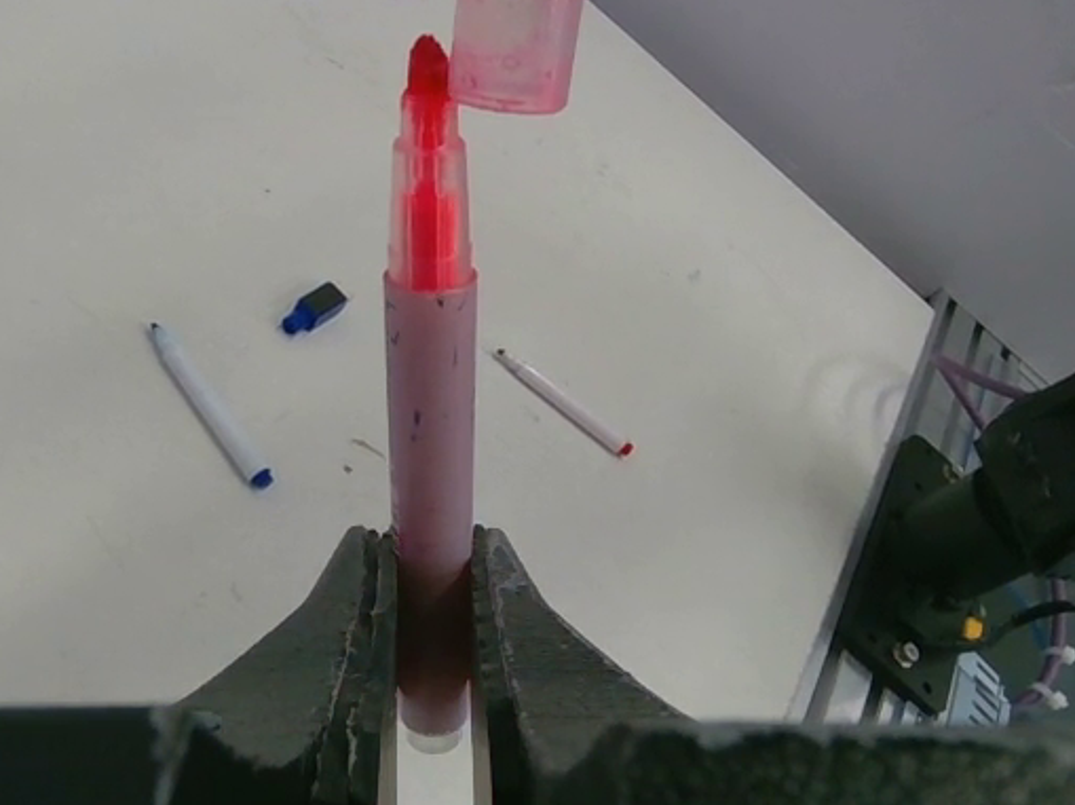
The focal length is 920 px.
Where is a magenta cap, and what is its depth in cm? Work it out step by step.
Position in the image: (507, 81)
Opposite edges: (457, 7), (579, 20)
Size in pixels = sqrt((579 - 457)^2 + (20 - 7)^2) = 123 px
True size: about 1.3 cm
Depth = focal length * true size / size in pixels = 920 * 1.3 / 123 = 9.7 cm
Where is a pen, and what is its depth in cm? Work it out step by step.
Position in the image: (248, 461)
Opposite edges: (150, 324), (265, 486)
Size in pixels = sqrt((265 - 150)^2 + (486 - 324)^2) = 199 px
True size: about 8.7 cm
Depth = focal length * true size / size in pixels = 920 * 8.7 / 199 = 40.2 cm
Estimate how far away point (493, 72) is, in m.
0.097
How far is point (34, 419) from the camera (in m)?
0.348
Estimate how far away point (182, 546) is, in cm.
34.8
